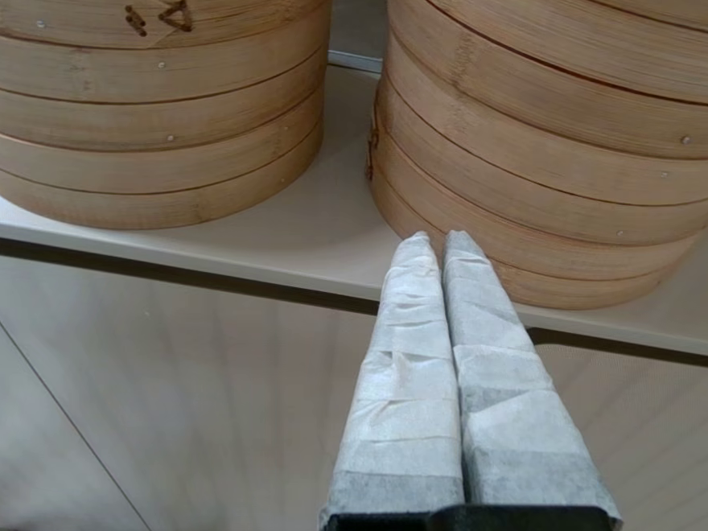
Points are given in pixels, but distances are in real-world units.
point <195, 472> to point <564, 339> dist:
54.5 centimeters
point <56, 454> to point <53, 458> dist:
2.5 centimeters
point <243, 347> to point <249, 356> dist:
1.4 centimeters
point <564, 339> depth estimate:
38.6 centimeters
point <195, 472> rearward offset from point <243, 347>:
25.7 centimeters
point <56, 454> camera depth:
70.4 centimeters
